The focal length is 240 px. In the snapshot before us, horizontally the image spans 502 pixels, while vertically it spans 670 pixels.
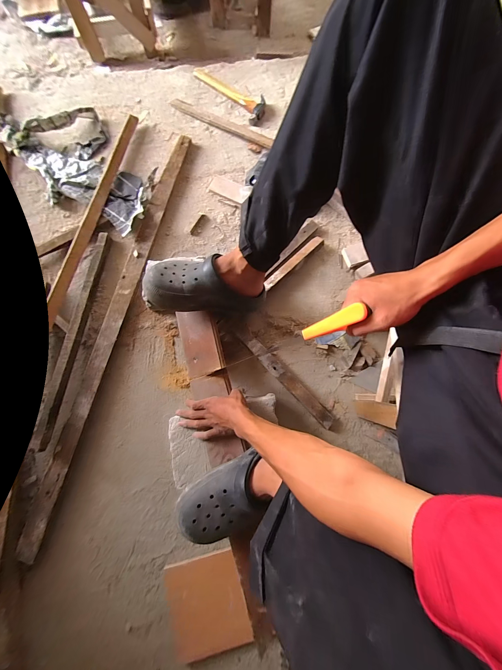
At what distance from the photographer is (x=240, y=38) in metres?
0.911

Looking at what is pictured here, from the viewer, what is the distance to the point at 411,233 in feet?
1.057

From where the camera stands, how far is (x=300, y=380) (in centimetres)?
64.2

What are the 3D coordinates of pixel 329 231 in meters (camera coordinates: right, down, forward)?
(0.235, -0.307, 0.727)

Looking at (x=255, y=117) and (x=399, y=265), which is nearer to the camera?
(x=399, y=265)

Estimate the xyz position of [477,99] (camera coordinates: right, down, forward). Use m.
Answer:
(0.246, -0.256, 0.266)

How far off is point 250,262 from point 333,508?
16.37 inches

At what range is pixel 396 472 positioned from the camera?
0.587 metres

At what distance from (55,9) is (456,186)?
146.5 cm

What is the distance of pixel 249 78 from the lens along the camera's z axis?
0.828m

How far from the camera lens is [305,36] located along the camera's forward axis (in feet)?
3.035

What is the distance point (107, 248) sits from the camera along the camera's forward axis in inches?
27.09

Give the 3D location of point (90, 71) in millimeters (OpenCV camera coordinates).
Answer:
(-550, -900, 838)

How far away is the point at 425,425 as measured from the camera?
29.1 cm

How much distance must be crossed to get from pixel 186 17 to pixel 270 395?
1.375m

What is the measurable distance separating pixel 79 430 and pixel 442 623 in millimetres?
678

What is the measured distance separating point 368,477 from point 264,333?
17.59 inches

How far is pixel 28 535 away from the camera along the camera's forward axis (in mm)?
538

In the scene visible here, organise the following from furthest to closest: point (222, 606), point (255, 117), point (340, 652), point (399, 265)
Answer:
point (255, 117) > point (222, 606) > point (399, 265) > point (340, 652)

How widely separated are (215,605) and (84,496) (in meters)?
0.375

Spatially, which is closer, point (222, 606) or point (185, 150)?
point (222, 606)

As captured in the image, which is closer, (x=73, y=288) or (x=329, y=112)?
(x=329, y=112)

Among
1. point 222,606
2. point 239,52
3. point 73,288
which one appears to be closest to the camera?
point 222,606
